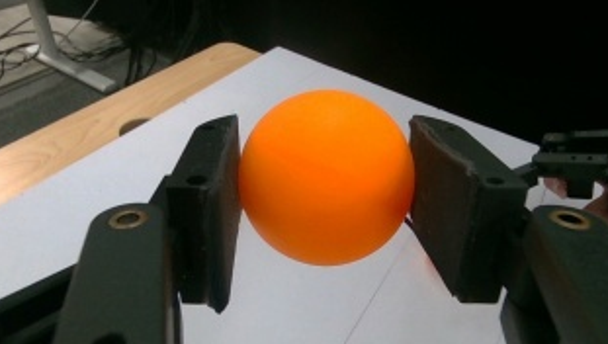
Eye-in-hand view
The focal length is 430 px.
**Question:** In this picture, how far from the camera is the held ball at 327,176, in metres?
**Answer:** 0.091

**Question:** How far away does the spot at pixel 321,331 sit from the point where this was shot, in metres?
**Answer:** 0.297

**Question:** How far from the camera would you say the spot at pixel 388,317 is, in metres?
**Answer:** 0.312

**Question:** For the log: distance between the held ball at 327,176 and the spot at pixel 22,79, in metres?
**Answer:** 2.076

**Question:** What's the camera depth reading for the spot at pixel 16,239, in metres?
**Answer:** 0.325

